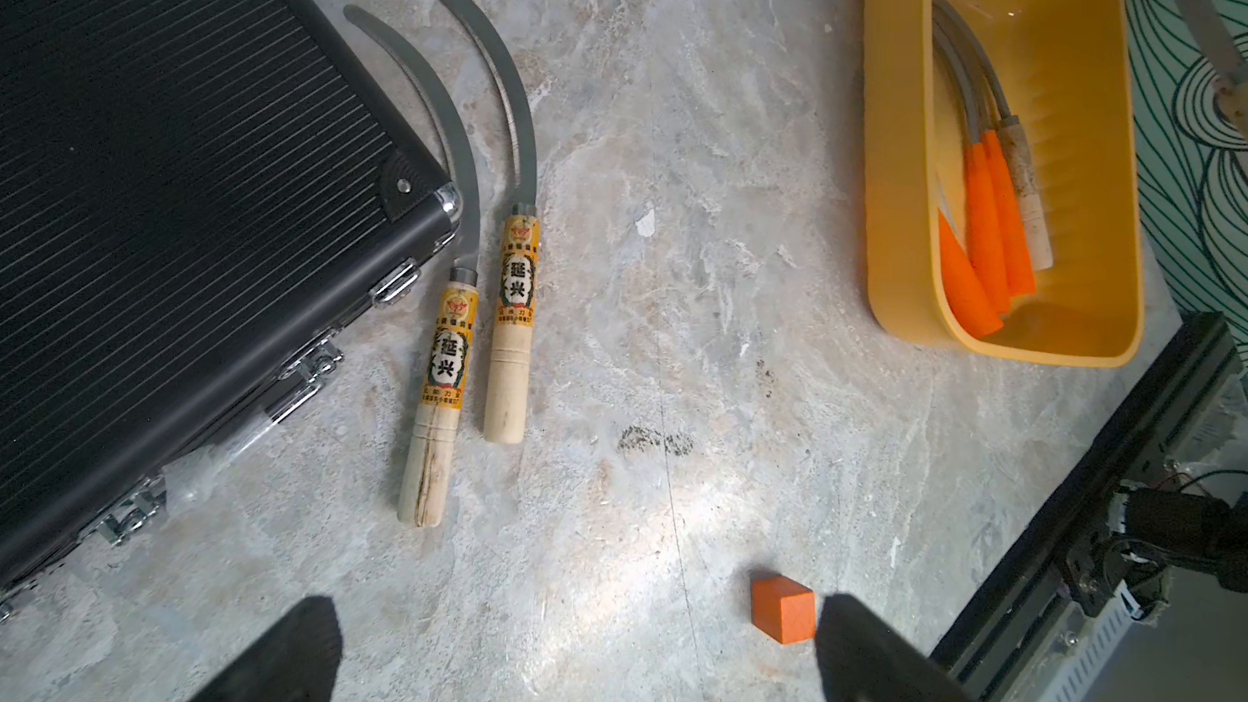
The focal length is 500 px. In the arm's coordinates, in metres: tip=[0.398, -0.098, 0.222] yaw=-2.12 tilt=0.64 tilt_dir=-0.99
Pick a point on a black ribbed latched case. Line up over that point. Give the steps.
Black ribbed latched case: pixel (143, 212)
Spot straight below the gripper: (468, 459)
Error right in the picture ≈ -0.138 m
Error up in the picture ≈ 0.108 m
Picture right, in the arm's axes = (cos(yaw), sin(yaw)) = (cos(-2.12), sin(-2.12)) = (-0.522, -0.853)
Picture up, in the arm's axes = (-sin(yaw), cos(yaw)) = (0.853, -0.522)
Move = error right · picture right + error up · picture up = -0.138 · (-0.522, -0.853) + 0.108 · (0.853, -0.522) = (0.164, 0.061) m
New position = tip + move = (0.398, -0.098) + (0.164, 0.061) = (0.562, -0.037) m
Distance to move = √(0.164² + 0.061²) = 0.175 m
Lined up before the move (within 0.02 m)? 0.175 ≥ 0.02, so no
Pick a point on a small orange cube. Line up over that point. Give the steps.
Small orange cube: pixel (785, 603)
Spot straight below the gripper: (468, 459)
Error right in the picture ≈ 0.208 m
Error up in the picture ≈ -0.097 m
Picture right, in the arm's axes = (cos(yaw), sin(yaw)) = (cos(-2.12), sin(-2.12)) = (-0.522, -0.853)
Picture up, in the arm's axes = (-sin(yaw), cos(yaw)) = (0.853, -0.522)
Move = error right · picture right + error up · picture up = 0.208 · (-0.522, -0.853) + (-0.097) · (0.853, -0.522) = (-0.191, -0.127) m
New position = tip + move = (0.398, -0.098) + (-0.191, -0.127) = (0.207, -0.225) m
Distance to move = √((-0.191)² + (-0.127)²) = 0.229 m
Lined up before the move (within 0.02 m)? 0.229 ≥ 0.02, so no
